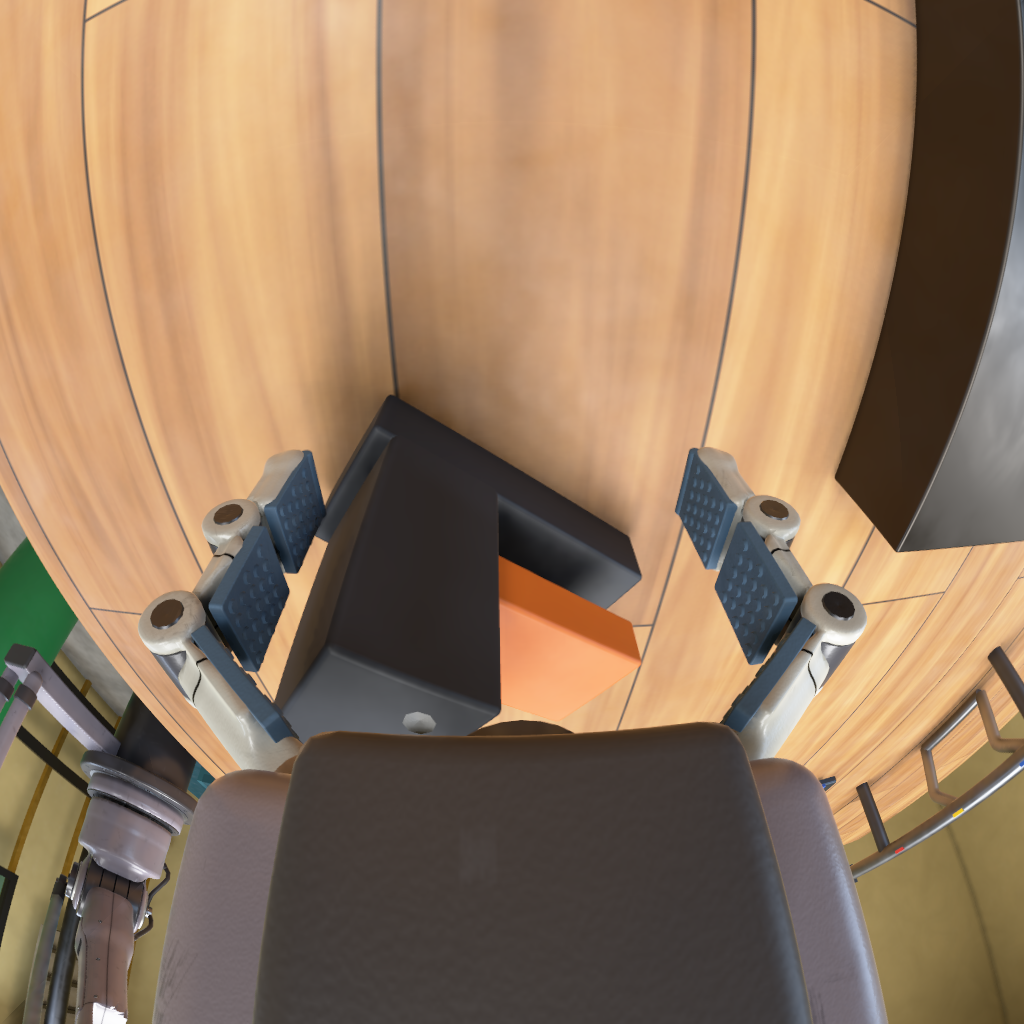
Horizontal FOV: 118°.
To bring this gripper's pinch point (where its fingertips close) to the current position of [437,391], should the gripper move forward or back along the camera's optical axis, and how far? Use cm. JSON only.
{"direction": "forward", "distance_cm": 4.9}

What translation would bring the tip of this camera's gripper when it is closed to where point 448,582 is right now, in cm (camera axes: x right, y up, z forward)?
(-1.4, -2.8, -0.7)

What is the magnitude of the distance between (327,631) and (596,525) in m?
0.143

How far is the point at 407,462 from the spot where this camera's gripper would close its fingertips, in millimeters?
38

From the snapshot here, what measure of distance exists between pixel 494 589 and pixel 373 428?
2.77 inches

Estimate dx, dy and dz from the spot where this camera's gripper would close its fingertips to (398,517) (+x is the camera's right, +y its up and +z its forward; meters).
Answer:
(-0.029, -0.011, -0.001)

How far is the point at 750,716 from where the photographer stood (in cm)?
6.7

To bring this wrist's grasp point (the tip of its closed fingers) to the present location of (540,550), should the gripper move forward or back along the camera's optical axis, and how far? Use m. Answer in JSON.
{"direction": "forward", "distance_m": 0.060}

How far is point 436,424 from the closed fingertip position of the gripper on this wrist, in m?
0.064

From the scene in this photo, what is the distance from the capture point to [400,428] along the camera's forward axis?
0.567 ft

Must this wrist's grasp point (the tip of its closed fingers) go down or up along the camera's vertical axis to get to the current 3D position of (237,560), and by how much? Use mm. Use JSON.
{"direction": "down", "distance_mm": 20}

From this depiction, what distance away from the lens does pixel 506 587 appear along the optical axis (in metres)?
0.156

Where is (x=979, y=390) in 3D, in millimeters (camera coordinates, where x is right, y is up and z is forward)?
(174, 45, 123)

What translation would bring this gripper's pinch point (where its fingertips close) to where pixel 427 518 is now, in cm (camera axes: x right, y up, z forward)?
(-2.2, -1.1, 0.7)

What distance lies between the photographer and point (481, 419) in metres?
0.197

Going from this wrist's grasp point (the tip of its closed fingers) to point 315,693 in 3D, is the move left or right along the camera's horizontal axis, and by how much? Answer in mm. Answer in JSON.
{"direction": "left", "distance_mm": 43}

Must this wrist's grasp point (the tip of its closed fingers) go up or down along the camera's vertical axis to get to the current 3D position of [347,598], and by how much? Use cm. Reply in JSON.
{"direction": "down", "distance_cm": 2.9}

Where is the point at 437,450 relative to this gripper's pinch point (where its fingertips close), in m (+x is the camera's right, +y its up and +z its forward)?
(-0.024, 0.013, 0.039)

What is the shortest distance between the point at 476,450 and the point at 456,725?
114 mm

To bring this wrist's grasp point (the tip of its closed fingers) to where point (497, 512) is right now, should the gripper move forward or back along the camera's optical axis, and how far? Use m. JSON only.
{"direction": "forward", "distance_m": 0.035}
